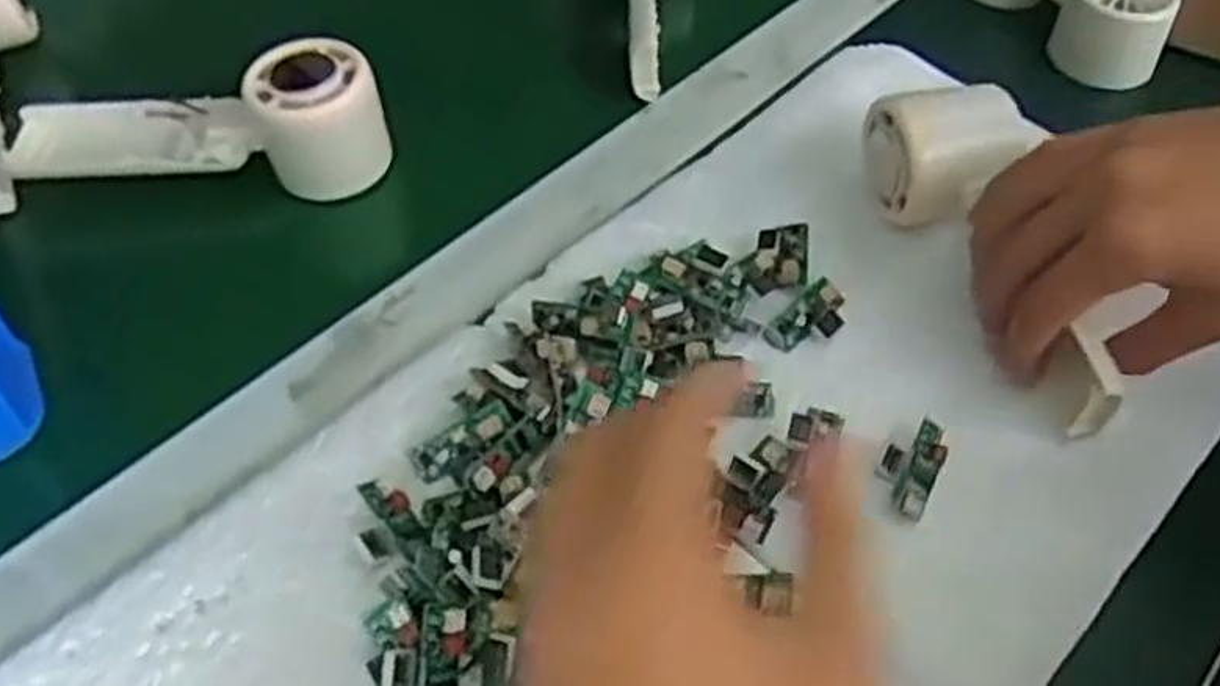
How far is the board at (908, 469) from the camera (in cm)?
39.7
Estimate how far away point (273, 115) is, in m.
0.472
